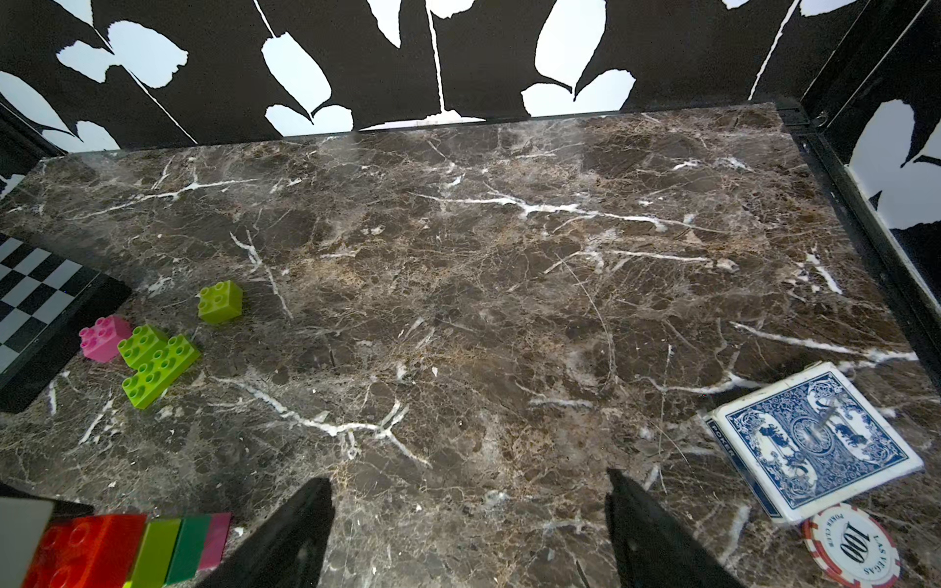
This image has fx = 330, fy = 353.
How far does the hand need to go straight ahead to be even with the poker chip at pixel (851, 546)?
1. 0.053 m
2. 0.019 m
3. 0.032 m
1
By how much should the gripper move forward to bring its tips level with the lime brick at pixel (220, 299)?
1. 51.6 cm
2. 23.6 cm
2
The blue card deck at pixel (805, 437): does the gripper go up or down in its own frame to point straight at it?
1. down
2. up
1
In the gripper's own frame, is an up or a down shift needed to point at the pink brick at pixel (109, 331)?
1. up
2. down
2
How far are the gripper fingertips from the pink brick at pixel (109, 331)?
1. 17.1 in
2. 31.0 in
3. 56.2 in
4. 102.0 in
1
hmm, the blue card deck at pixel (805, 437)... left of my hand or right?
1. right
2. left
1
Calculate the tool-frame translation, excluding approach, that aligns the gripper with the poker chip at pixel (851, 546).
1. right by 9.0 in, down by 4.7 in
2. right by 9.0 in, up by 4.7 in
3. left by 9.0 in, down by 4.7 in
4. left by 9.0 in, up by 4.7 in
1
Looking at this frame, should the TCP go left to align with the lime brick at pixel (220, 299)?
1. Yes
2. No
1
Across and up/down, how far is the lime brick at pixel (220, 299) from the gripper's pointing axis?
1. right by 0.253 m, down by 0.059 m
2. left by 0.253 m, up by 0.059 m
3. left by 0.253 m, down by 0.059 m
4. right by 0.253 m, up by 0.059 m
3
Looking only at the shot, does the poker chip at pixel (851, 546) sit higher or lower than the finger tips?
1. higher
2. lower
2
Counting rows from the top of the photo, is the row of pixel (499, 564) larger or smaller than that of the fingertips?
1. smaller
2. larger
2
